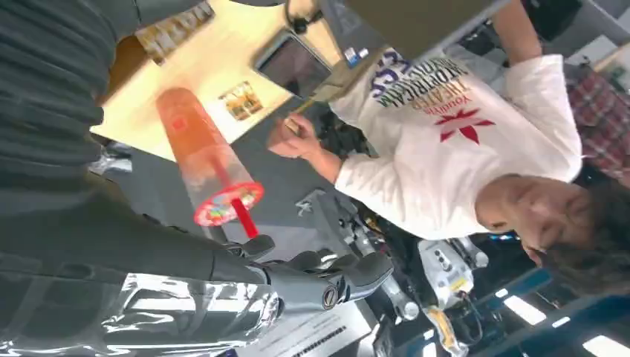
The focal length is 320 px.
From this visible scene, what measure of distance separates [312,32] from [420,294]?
160.7cm

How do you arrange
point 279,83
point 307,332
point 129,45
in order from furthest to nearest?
point 307,332 > point 279,83 > point 129,45

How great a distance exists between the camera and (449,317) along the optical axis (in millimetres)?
1611

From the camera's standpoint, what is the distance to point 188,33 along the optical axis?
0.22m

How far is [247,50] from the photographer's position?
46.1 centimetres

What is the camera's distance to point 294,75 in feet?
1.77

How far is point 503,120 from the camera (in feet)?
2.33

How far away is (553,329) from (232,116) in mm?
3427

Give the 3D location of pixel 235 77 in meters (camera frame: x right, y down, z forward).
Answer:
(-0.123, -0.159, 0.492)

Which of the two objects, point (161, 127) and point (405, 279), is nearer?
point (161, 127)

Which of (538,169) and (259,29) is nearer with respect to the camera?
(259,29)

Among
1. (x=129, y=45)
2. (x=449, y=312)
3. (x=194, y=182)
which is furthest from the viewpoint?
(x=449, y=312)

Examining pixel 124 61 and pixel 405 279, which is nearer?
pixel 124 61

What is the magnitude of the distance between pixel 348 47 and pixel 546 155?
48.1cm

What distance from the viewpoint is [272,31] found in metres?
0.46

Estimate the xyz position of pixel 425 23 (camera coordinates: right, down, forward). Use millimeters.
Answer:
(80, -115, 232)

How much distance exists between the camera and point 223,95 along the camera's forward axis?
1.683 ft

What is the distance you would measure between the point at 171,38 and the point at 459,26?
19.5 centimetres

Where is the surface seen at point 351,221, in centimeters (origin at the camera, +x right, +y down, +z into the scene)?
(23.6, 26.0, 209.7)

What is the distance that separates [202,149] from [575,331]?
3559 millimetres

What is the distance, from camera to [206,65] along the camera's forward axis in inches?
17.41

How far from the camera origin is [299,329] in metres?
5.04

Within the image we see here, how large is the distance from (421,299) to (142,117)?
1.67 meters
